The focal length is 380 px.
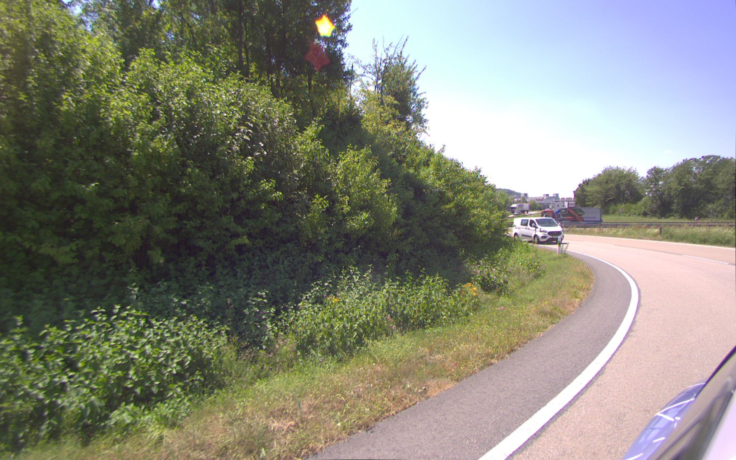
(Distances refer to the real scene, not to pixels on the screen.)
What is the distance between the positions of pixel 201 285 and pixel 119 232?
4.35ft

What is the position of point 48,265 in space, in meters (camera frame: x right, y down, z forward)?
(-4.33, 0.52, 5.23)

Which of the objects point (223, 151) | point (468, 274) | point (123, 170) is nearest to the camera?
point (123, 170)

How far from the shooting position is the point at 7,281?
14.8 ft

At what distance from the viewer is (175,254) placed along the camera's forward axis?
6.14 meters

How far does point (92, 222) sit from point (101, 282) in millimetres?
887

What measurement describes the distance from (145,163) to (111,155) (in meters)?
0.50

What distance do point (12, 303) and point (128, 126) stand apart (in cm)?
265

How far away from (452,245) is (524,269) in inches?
98.3

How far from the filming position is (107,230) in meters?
5.24

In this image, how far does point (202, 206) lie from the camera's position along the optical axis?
616 cm

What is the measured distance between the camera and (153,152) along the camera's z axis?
17.5 ft

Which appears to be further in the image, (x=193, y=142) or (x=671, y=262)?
(x=671, y=262)

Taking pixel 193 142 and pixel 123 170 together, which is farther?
pixel 193 142

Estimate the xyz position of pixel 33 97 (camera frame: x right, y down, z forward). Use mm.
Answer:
(-4120, -1535, 4752)

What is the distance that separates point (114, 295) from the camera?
4.93 m

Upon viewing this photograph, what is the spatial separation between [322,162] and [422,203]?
412 cm

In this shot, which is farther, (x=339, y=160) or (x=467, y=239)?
(x=467, y=239)

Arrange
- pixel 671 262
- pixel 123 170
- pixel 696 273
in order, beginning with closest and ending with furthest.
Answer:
pixel 123 170 < pixel 696 273 < pixel 671 262

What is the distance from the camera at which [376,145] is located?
13.6m

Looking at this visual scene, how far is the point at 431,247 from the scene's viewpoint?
10717 mm

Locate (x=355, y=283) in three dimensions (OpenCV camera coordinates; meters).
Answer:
(-0.14, 1.09, 7.41)

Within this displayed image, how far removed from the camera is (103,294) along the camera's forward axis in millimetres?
5233
